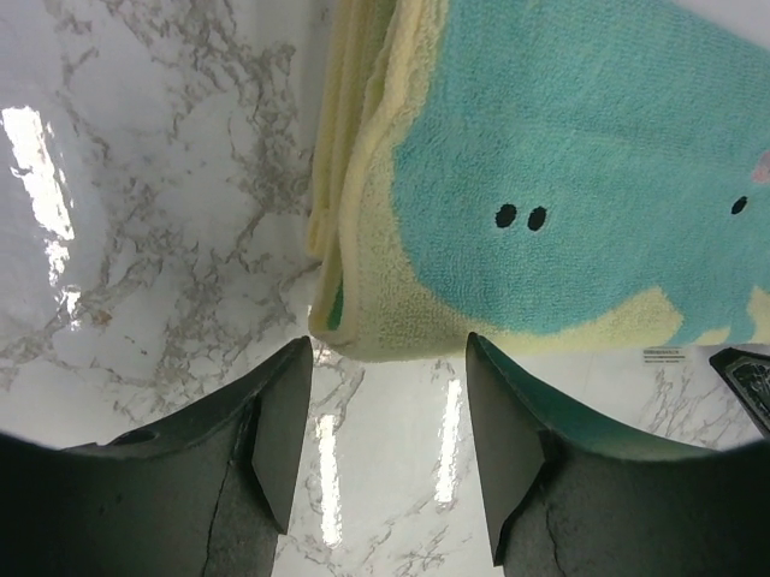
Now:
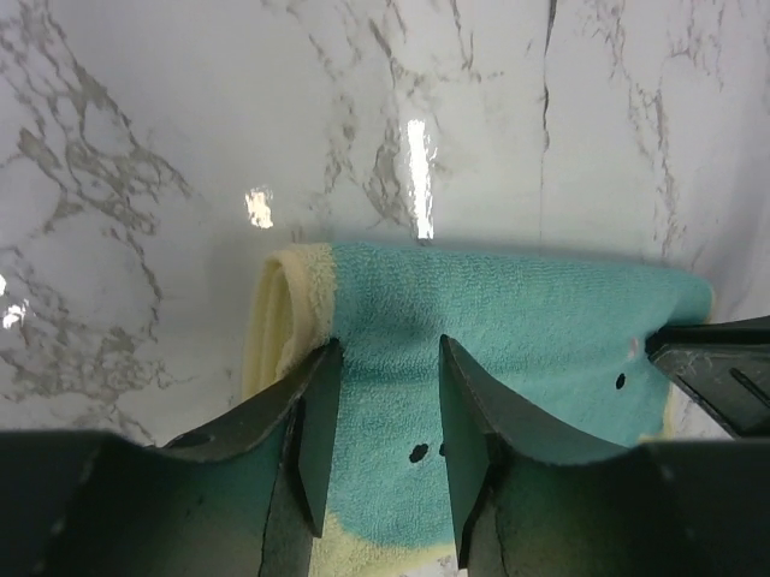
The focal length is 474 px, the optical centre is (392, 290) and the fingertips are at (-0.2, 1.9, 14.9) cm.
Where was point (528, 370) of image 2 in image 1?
[638, 140]
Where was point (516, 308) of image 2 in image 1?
[639, 39]
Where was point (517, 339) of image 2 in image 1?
[632, 91]
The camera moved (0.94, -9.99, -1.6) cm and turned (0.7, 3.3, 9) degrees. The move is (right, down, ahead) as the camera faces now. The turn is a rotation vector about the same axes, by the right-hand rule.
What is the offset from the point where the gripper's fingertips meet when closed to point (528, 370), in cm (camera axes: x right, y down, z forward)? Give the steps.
Same point in image 1: (638, 140)
Lens distortion: small
Without the rotation = (638, 140) rotated by (-0.7, -3.3, -9) degrees = (579, 117)
Disparity in y = 117 − 370 = -253 px
Pixels from centre = 117 − 290 = -173 px
Depth = (focal length × move down − pixels from centre × move ahead) / disparity = (474 × (-9.99) − (-173) × (-1.6)) / (-253) = (-4735.26 − 276.8) / (-253) = -5012.06 / (-253) = 19.8 cm
Right of the camera = (x − centre x) × depth / focal length = (528 − 392) × 19.8 / 474 = 5.7 cm
Down from the camera = (y − centre y) × depth / focal length = (370 − 290) × 19.8 / 474 = 3.3 cm
Offset = (right, down, depth) − fingertips = (5.7, 3.3, 19.8) − (-0.2, 1.9, 14.9) = (5.9, 1.4, 4.9) cm
Would the fingertips close on that exact spot? no
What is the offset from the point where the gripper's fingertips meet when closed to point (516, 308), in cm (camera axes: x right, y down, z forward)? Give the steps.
Same point in image 1: (639, 39)
Lens distortion: small
Without the rotation = (639, 39) rotated by (-0.7, -3.3, -9) degrees = (564, 20)
Disparity in y = 20 − 308 = -288 px
Pixels from centre = 20 − 290 = -270 px
Depth = (focal length × move down − pixels from centre × move ahead) / disparity = (474 × (-9.99) − (-270) × (-1.6)) / (-288) = (-4735.26 − 432) / (-288) = -5167.26 / (-288) = 17.9 cm
Right of the camera = (x − centre x) × depth / focal length = (516 − 392) × 17.9 / 474 = 4.7 cm
Down from the camera = (y − centre y) × depth / focal length = (308 − 290) × 17.9 / 474 = 0.7 cm
Offset = (right, down, depth) − fingertips = (4.7, 0.7, 17.9) − (-0.2, 1.9, 14.9) = (4.9, -1.2, 3.0) cm
Would the fingertips close on that exact spot? no
